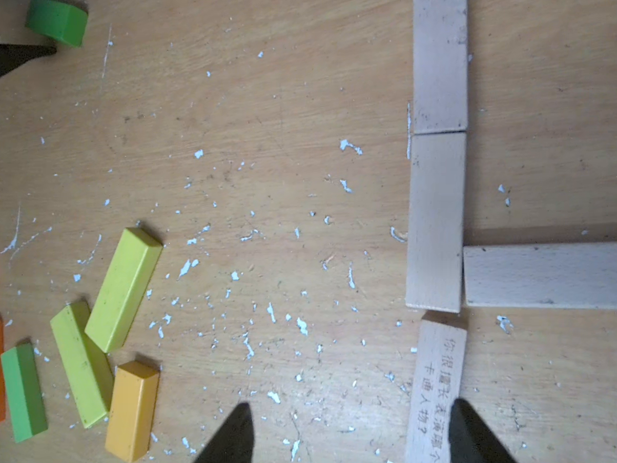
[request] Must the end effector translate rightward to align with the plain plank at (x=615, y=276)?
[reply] Yes
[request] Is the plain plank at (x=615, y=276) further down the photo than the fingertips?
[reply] No
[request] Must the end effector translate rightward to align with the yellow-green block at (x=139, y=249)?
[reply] No
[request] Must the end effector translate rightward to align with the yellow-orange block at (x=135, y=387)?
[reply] No
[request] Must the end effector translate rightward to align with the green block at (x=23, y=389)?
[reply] No
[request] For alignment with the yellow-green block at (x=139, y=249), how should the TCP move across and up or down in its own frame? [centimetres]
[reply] 15.2 cm left, 4.8 cm down
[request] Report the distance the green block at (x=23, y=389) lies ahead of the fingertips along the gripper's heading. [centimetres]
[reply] 14.9 cm
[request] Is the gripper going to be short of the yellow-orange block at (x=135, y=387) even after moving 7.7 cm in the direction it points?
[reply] Yes
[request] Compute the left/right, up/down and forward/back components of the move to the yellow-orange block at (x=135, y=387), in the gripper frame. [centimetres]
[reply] 15.2 cm left, 13.0 cm down, 11.7 cm forward
